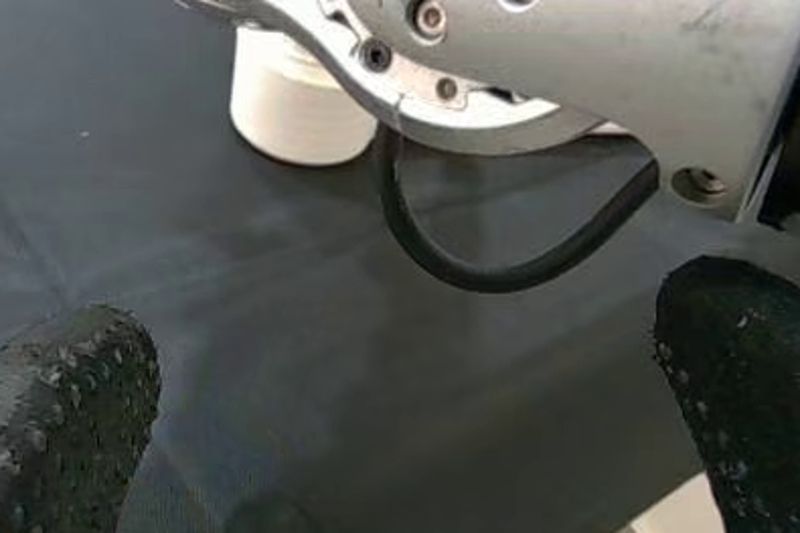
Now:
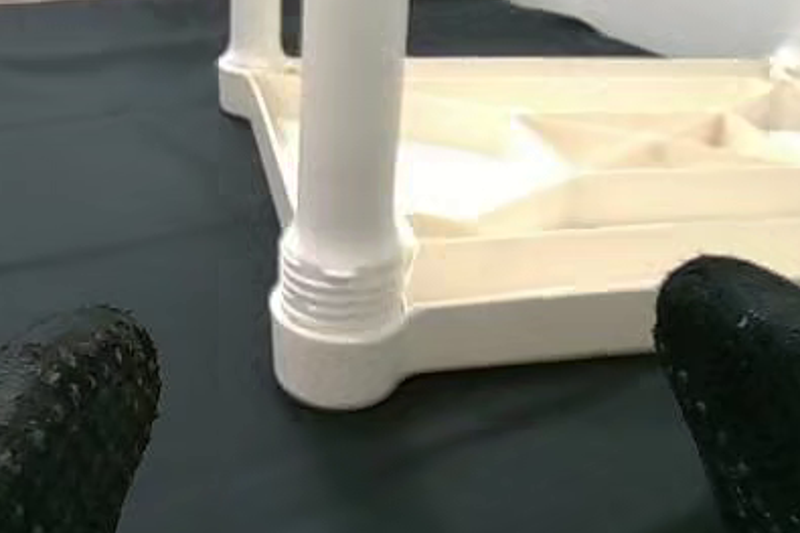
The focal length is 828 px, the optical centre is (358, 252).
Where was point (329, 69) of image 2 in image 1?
out of view
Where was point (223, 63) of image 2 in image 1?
out of view
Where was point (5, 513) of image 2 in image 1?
on the gripper
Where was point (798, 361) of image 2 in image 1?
on the gripper
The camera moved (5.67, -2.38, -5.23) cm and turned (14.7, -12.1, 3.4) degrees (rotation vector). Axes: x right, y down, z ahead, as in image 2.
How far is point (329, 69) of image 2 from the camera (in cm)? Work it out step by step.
Match in image 1: out of view, so can't triangulate
Depth by eye ≈ 26.4 cm
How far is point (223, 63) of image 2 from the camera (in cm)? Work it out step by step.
Match in image 1: out of view, so can't triangulate
Depth by eye ≈ 59.3 cm
